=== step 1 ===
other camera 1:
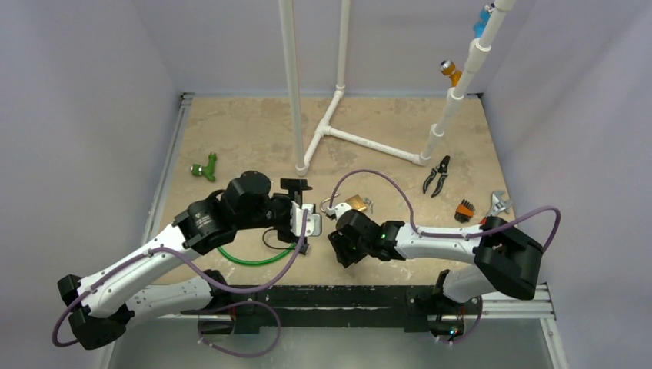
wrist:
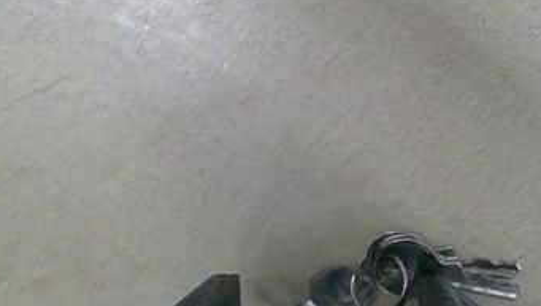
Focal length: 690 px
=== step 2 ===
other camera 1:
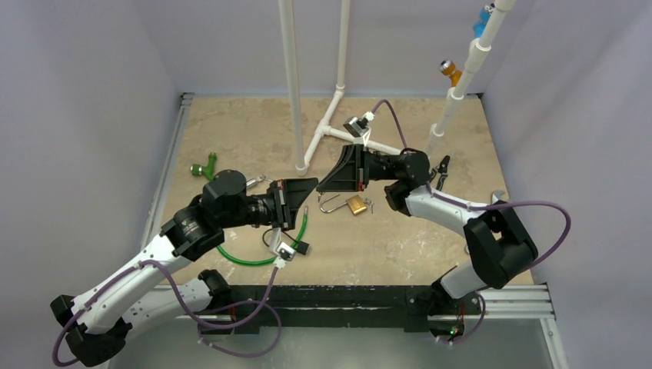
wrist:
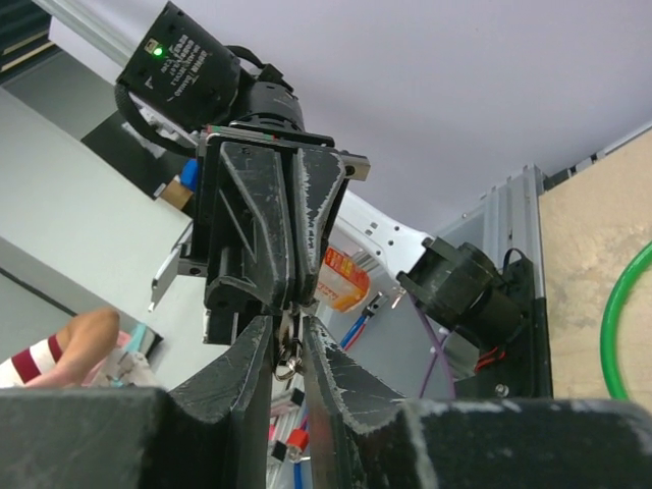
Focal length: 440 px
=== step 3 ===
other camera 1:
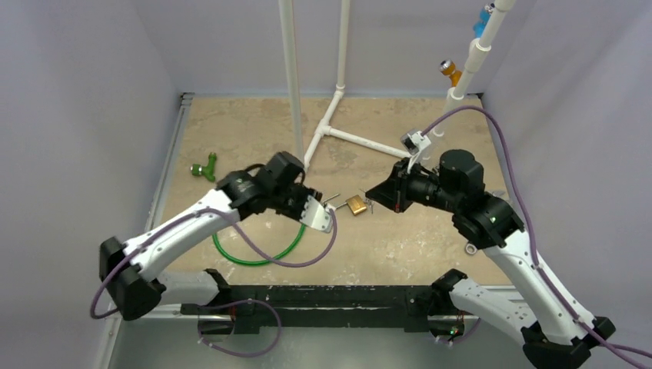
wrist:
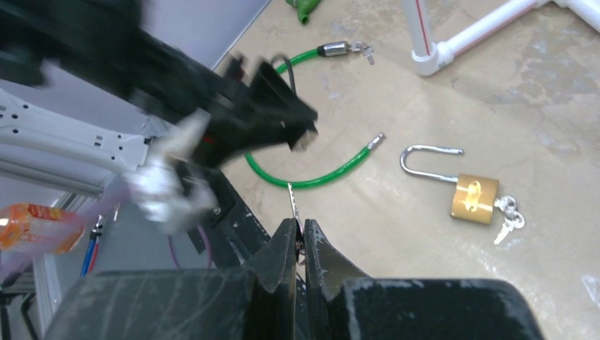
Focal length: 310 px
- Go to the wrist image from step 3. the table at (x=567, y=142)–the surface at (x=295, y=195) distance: 0.369m
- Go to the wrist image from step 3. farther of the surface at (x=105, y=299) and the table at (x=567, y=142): The table at (x=567, y=142)
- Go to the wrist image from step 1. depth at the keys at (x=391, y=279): 0.149m
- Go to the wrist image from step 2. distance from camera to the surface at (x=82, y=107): 2.951m
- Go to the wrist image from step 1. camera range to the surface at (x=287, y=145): 0.150m
